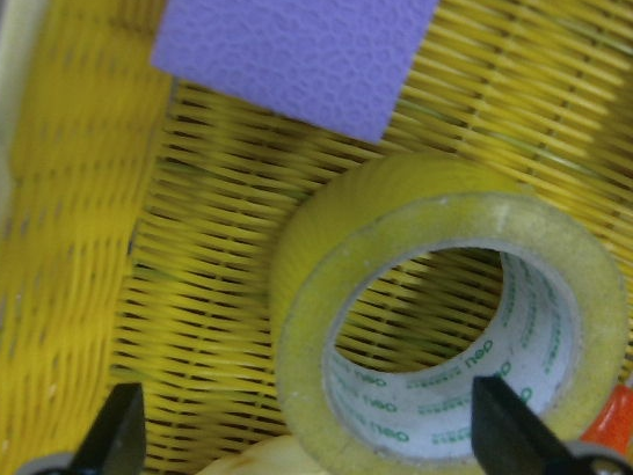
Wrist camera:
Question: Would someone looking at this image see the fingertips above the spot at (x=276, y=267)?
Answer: No.

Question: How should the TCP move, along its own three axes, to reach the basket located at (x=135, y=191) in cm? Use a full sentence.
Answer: Relative to the jaws and in their own frame, the basket located at (x=135, y=191) is 5.8 centimetres left, 5.8 centimetres up and 3.7 centimetres forward.

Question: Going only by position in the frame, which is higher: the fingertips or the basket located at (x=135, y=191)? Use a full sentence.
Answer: The basket located at (x=135, y=191) is higher in the frame.

